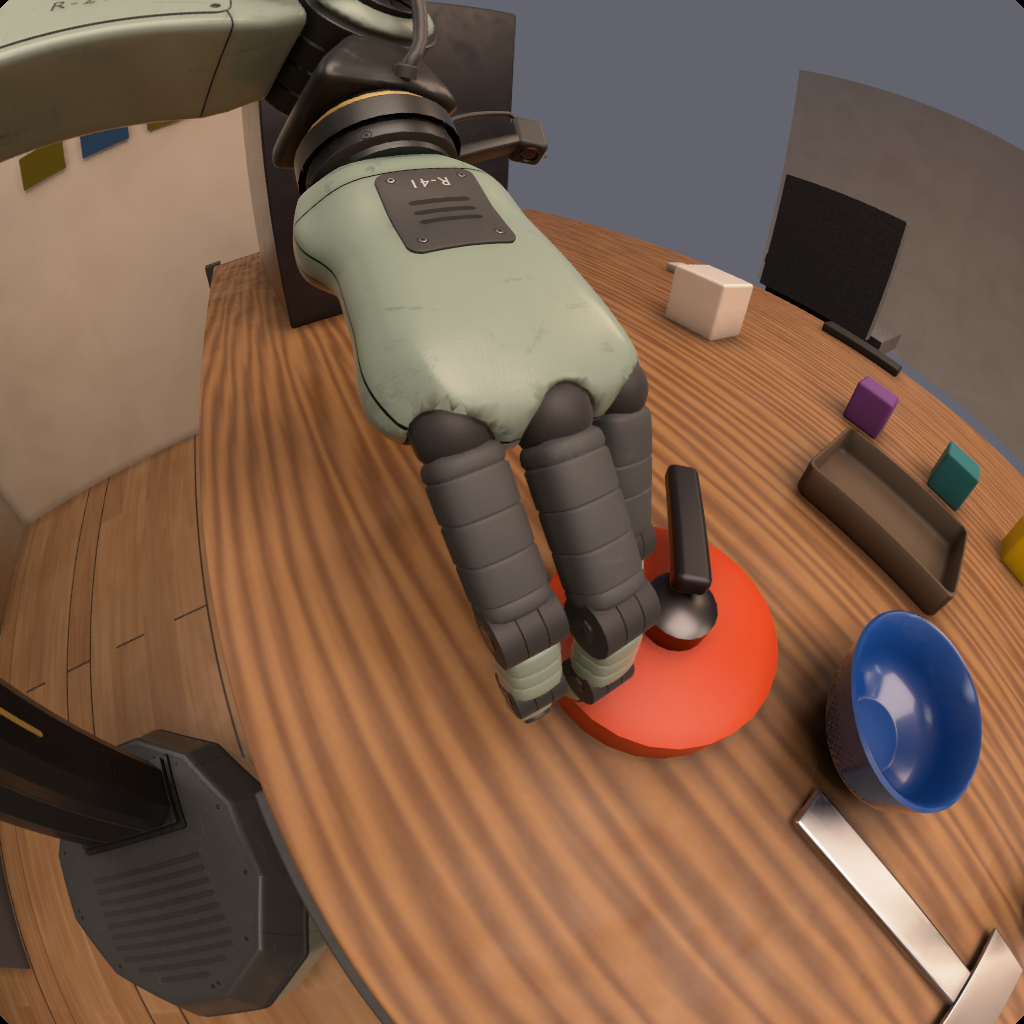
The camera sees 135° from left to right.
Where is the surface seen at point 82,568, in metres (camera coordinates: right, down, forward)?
(-1.549, 0.204, 1.003)

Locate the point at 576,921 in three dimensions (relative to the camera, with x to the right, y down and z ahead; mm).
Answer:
(26, 164, 117)

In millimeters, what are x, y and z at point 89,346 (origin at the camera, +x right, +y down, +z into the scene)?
(-1586, -621, 982)

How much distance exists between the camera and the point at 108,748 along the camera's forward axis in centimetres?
36.0

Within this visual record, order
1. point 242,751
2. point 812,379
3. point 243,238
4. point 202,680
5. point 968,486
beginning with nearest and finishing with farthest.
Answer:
1. point 968,486
2. point 812,379
3. point 242,751
4. point 202,680
5. point 243,238

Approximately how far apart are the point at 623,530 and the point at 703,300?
1.594 ft

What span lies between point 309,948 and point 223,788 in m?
0.310

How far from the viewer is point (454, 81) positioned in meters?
0.337

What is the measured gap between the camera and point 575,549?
0.107 m

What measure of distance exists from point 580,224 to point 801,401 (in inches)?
37.96

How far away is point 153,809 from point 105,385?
159.0cm

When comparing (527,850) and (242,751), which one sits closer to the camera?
(527,850)

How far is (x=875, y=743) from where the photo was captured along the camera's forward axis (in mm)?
152

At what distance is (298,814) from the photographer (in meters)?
0.140

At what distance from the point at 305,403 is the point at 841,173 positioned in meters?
5.238

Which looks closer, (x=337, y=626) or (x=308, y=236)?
(x=308, y=236)

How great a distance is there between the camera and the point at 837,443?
31.0cm

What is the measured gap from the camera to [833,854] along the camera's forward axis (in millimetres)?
117

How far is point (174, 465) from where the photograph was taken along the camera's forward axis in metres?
1.377

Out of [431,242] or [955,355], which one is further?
[955,355]

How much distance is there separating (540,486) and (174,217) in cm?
176.5

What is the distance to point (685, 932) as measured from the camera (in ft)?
0.356

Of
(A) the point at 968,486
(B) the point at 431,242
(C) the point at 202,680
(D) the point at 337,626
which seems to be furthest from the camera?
(C) the point at 202,680
